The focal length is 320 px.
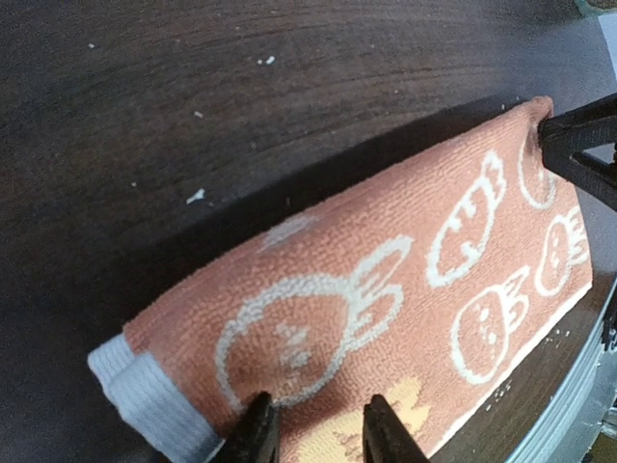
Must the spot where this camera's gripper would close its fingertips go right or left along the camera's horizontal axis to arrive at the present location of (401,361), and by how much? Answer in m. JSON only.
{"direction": "right", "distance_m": 0.029}

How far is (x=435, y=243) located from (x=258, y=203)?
0.204 ft

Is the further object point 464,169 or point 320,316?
point 464,169

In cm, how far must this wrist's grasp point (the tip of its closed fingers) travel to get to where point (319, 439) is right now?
1.4

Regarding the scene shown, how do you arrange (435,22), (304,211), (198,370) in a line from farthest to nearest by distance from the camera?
1. (435,22)
2. (304,211)
3. (198,370)

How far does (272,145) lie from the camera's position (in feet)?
0.307

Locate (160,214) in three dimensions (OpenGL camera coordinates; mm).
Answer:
(-42, 7, -81)

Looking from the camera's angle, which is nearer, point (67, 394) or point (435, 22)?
point (67, 394)

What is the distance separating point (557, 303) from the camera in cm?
16.3

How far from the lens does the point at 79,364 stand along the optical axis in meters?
0.072

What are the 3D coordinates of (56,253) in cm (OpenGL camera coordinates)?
(-7.0, -0.3, -6.8)

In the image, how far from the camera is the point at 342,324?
0.305ft

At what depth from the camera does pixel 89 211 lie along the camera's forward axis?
7.2 cm

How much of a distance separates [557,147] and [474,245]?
2.73 inches

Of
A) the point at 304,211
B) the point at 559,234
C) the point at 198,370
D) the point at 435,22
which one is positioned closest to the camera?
the point at 198,370

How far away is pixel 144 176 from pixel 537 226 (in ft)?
0.592

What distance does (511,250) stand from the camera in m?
0.137

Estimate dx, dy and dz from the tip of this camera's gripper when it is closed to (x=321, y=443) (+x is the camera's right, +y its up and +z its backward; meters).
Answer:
(0.000, -0.016, -0.002)

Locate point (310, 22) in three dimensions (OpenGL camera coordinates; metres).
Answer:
(-0.002, 0.075, -0.095)

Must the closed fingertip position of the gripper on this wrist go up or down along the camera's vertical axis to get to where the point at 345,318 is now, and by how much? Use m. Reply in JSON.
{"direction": "up", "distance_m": 0.030}

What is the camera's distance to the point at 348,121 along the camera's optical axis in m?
0.105

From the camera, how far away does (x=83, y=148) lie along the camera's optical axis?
0.227 feet

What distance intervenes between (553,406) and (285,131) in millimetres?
356

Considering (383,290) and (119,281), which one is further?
(383,290)

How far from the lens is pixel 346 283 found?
90 millimetres

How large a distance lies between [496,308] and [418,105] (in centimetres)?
9.8

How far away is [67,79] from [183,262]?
64 millimetres
